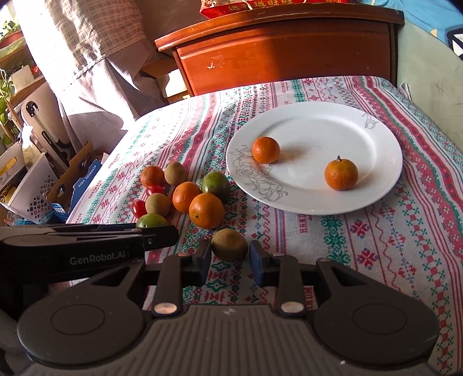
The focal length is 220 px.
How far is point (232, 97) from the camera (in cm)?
38.5
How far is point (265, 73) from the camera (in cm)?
36.9
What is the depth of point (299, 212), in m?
0.167
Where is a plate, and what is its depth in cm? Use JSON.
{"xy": [376, 185], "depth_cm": 16.3}
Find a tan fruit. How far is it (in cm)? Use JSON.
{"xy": [229, 244], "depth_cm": 14.2}
